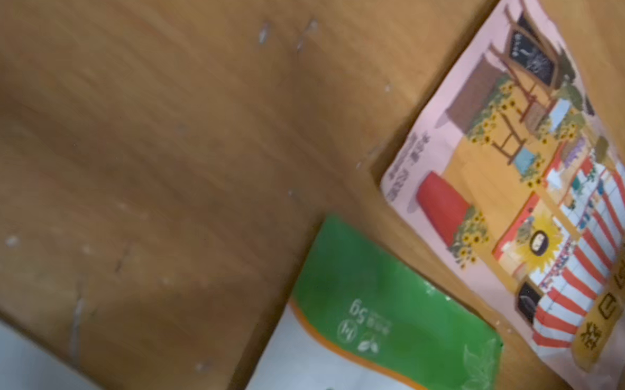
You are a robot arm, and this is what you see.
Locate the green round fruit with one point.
no green round fruit visible
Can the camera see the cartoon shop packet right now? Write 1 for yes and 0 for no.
1
